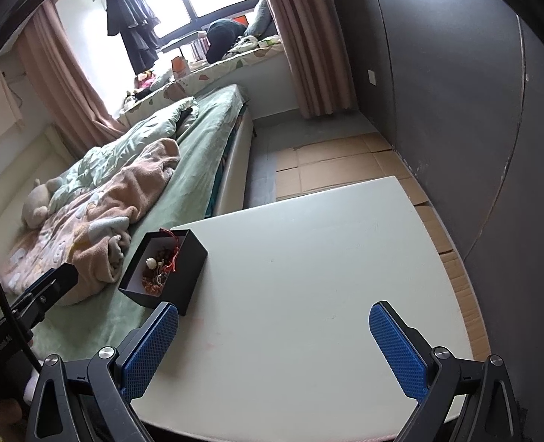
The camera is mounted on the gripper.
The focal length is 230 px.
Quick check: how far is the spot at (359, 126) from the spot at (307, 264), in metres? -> Estimated: 1.39 m.
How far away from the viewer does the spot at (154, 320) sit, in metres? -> I'd estimate 0.08 m.
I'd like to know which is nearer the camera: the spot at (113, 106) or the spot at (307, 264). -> Pretty sure it's the spot at (307, 264).
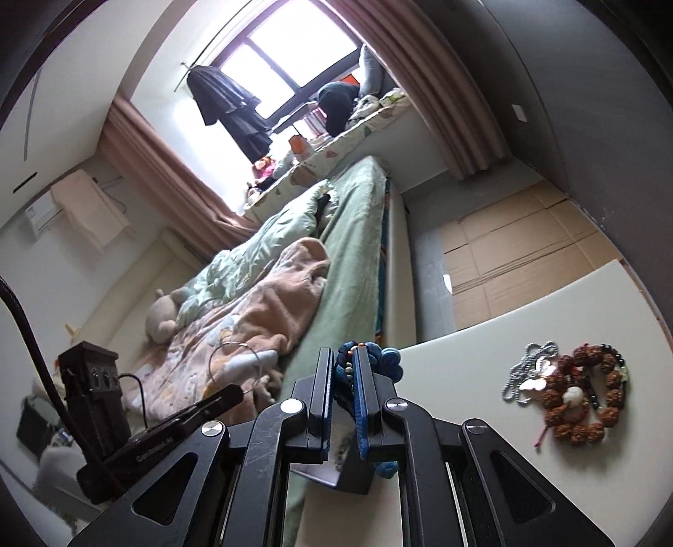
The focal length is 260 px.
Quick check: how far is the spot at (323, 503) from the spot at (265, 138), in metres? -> Estimated: 2.38 m.
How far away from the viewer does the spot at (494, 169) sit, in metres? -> I'd estimate 1.25 m.
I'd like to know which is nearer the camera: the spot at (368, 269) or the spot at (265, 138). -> Pretty sure it's the spot at (368, 269).
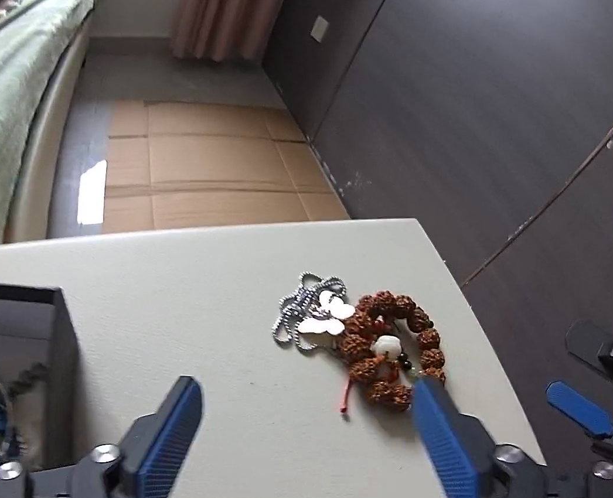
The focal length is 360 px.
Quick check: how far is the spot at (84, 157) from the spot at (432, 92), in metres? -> Estimated: 0.92 m.
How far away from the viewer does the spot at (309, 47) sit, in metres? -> I'd estimate 1.20 m.
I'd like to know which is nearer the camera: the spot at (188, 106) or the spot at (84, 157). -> Pretty sure it's the spot at (84, 157).
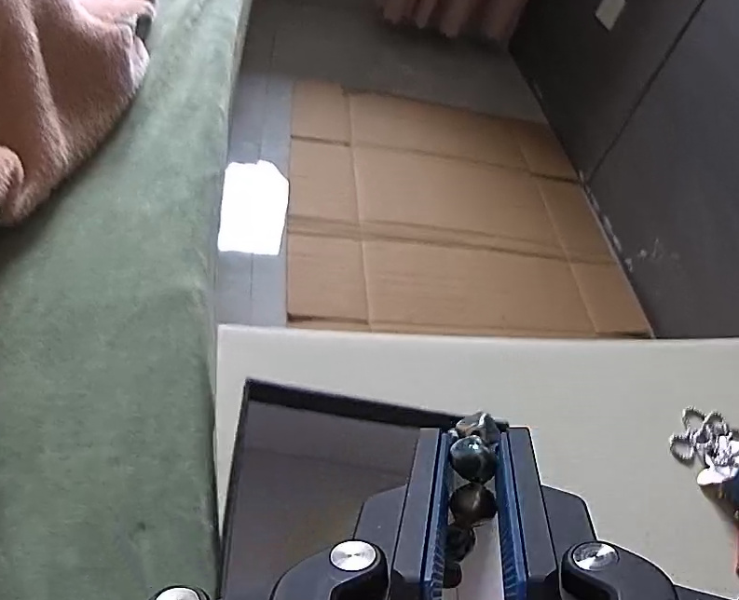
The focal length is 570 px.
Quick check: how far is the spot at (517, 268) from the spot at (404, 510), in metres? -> Estimated: 0.97 m.
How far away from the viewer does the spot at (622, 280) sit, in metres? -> I'd estimate 1.08 m.
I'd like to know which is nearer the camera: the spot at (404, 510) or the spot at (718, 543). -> Pretty sure it's the spot at (404, 510).
